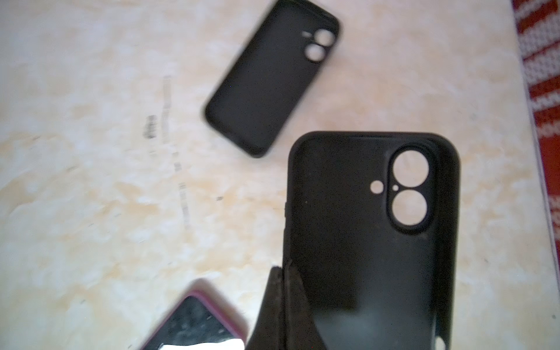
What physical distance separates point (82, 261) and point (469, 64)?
41.9cm

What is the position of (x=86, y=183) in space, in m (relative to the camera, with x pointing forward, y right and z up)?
(0.191, -0.193, -0.012)

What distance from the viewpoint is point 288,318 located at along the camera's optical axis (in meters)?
0.063

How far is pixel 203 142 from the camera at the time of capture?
192mm

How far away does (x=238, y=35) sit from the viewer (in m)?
0.199

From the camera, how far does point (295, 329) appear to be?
0.195 feet

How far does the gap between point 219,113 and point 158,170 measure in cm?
8.0

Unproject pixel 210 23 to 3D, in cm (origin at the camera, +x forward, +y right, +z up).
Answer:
(20.0, -7.5, 14.1)

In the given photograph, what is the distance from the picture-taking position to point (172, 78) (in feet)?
0.644

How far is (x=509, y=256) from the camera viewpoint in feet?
0.600

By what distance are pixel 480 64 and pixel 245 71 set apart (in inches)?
9.23

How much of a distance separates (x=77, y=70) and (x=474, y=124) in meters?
0.399

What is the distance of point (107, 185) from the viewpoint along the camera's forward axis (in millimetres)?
190

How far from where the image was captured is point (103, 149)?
7.56 inches

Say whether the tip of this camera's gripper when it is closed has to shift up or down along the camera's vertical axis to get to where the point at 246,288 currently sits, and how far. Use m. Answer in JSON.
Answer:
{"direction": "down", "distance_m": 0.053}

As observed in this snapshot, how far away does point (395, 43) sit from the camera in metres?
0.197

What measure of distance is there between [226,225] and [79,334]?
0.167 meters

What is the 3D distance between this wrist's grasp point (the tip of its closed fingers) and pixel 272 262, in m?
0.096

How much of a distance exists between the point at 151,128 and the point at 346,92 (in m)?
0.196

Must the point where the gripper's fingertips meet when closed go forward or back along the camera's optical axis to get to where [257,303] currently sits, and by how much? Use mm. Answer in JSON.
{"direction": "forward", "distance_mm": 88}

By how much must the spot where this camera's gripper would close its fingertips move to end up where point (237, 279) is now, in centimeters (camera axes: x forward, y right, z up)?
(9.0, -4.2, -4.5)

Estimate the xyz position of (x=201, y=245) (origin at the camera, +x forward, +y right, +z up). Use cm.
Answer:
(18.7, -7.8, -6.6)
